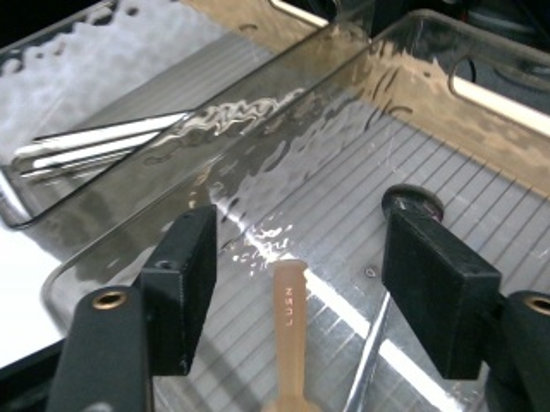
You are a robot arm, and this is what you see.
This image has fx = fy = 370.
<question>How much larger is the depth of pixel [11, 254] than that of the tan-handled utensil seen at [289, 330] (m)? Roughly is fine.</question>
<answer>by 0.06 m</answer>
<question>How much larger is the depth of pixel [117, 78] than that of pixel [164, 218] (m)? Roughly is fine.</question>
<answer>by 0.14 m</answer>
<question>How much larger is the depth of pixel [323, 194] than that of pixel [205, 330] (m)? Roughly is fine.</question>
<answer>by 0.04 m</answer>
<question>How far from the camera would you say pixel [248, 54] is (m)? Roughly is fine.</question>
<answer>Approximately 0.35 m.</answer>
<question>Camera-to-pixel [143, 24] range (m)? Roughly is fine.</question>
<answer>That's 0.30 m.</answer>
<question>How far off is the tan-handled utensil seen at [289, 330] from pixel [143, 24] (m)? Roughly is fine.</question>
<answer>About 0.27 m.</answer>
